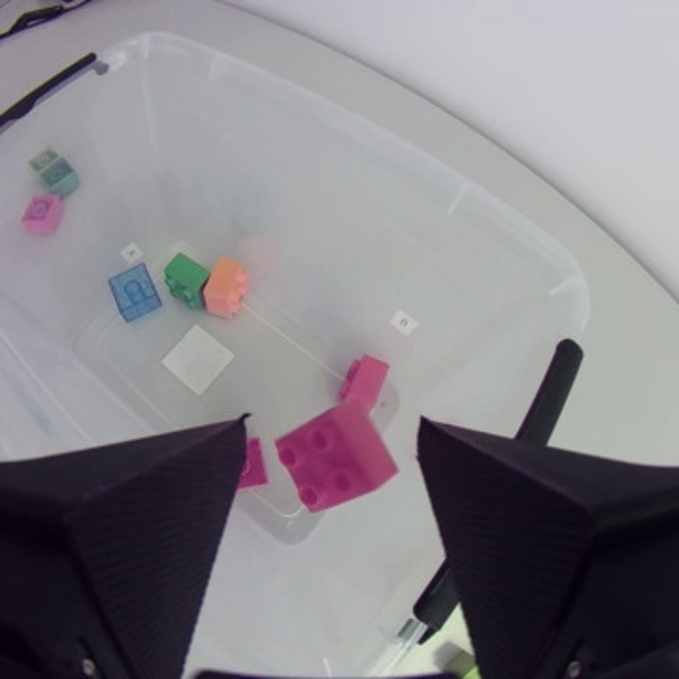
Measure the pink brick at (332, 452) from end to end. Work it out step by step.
Actual span ≈ 3.3 cm
Opposite edges: (315, 418), (356, 497)
Span in the image = √((356 − 315)² + (497 − 418)²) = 89 px
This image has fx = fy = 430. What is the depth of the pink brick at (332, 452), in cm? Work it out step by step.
Distance from the camera = focal length × actual span ÷ span in the image = 430 × 3.3 ÷ 89 = 15.9 cm
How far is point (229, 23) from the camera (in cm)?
51.1
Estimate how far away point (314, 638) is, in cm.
23.0
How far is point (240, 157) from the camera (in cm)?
23.0
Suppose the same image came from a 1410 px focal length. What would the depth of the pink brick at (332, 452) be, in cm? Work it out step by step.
Distance from the camera = focal length × actual span ÷ span in the image = 1410 × 3.3 ÷ 89 = 52.3 cm
